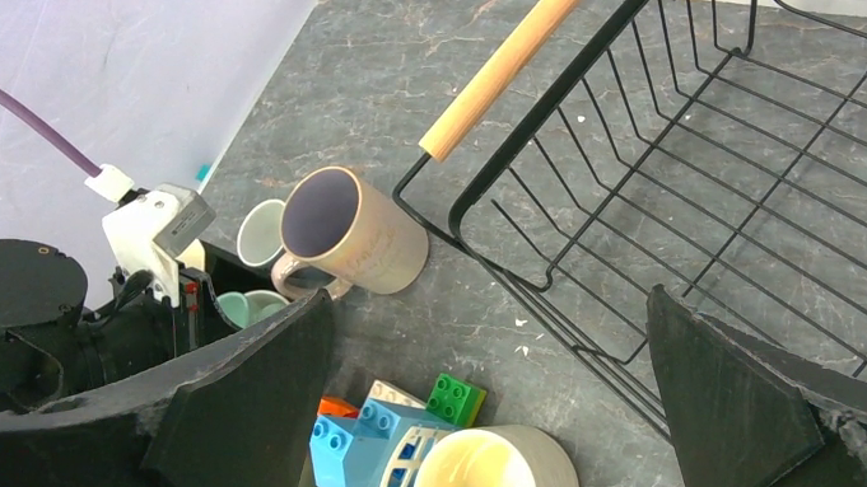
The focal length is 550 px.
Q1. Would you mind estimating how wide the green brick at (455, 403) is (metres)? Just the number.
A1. 0.041

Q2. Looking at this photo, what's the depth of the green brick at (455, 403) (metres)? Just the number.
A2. 0.436

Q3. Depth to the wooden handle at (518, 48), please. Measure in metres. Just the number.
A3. 0.324

